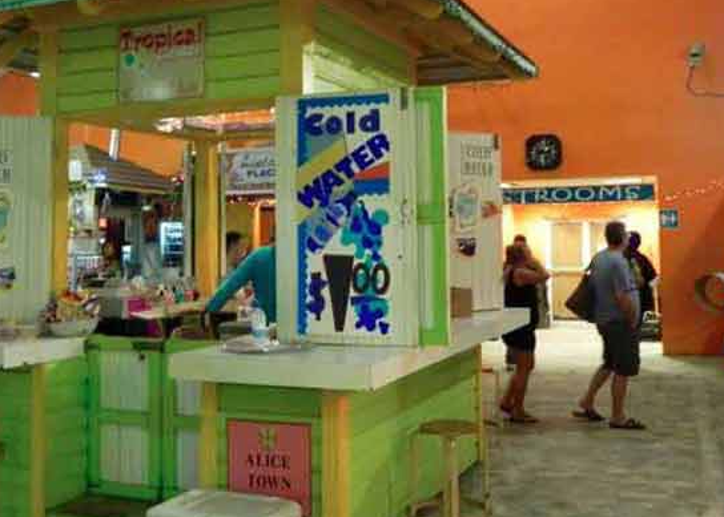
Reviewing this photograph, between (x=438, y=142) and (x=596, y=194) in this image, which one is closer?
(x=438, y=142)

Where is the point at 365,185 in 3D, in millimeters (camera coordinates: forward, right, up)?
(3768, 15, 324)

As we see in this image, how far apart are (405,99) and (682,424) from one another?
4.30 meters

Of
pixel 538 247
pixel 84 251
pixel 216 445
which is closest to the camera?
pixel 216 445

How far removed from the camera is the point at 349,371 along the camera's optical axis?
129 inches

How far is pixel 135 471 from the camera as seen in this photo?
451cm

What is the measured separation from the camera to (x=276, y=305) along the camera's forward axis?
4.19 m

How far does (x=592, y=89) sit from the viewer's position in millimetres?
11045

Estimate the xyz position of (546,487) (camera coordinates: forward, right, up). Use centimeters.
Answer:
(513, 110, -136)

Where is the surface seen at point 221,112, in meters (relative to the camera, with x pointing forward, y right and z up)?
(4.57, -0.75, 0.79)

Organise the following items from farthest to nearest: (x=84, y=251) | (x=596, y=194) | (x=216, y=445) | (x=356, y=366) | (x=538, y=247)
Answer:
(x=538, y=247) → (x=596, y=194) → (x=84, y=251) → (x=216, y=445) → (x=356, y=366)

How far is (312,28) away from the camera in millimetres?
4033

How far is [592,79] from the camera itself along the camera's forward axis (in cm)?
1105

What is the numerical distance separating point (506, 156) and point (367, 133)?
315 inches

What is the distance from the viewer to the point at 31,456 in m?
4.34

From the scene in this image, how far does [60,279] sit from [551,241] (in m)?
11.4

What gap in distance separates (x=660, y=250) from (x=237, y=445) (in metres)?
8.23

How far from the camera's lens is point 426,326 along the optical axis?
3753 mm

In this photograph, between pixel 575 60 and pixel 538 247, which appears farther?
pixel 538 247

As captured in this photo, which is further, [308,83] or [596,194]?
[596,194]

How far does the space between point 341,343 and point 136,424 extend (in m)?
1.37

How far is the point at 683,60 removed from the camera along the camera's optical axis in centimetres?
1062

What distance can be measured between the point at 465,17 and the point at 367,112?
3.82 ft
